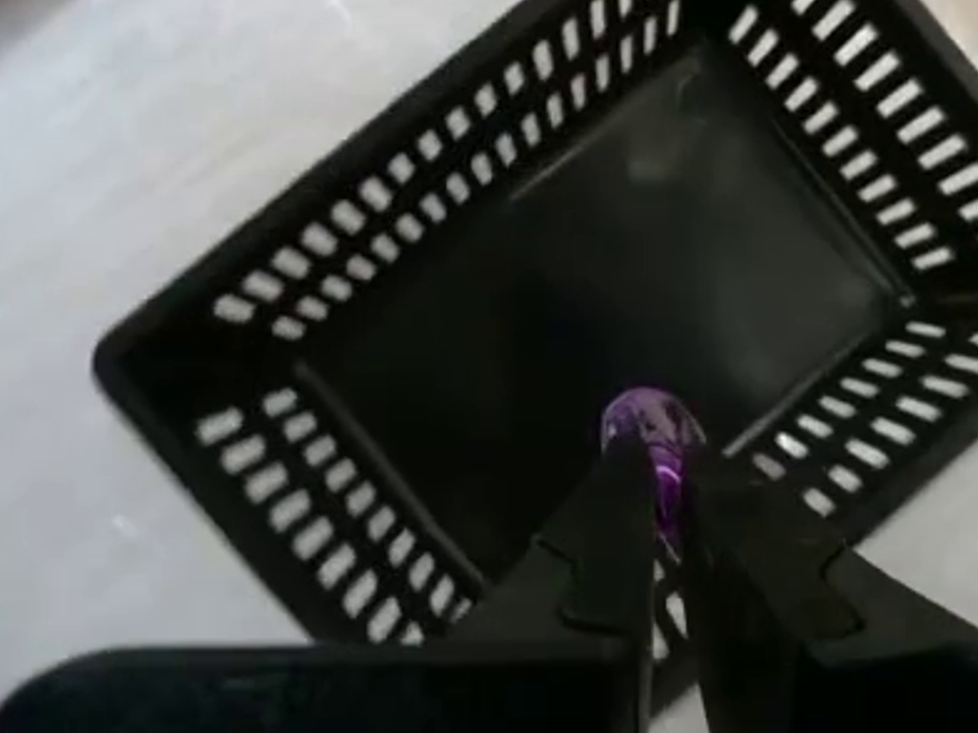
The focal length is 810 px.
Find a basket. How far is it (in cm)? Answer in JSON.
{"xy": [612, 255], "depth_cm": 19.3}
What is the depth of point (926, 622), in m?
0.061
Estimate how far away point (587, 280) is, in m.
0.192
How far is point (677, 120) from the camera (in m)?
0.193
